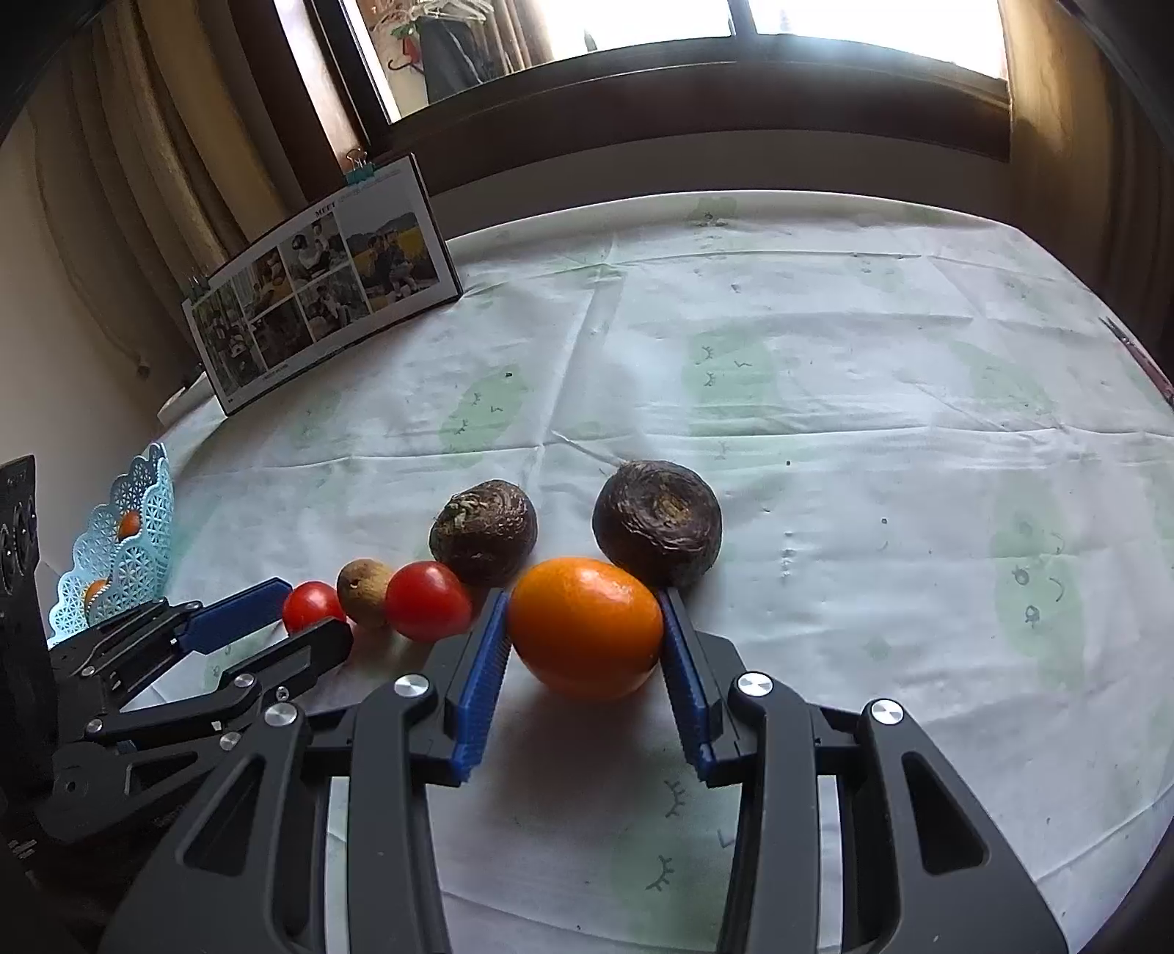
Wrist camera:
[request] Were this image turned on its side counterclockwise, would the orange at <585, 624> be shown below or above the small brown fruit at <360, 588>?
[reply] above
[request] In a horizontally mirrored copy of this shot, the small brown fruit at <360, 588> sits on which side of the orange at <585, 624>, right or left?
[reply] right
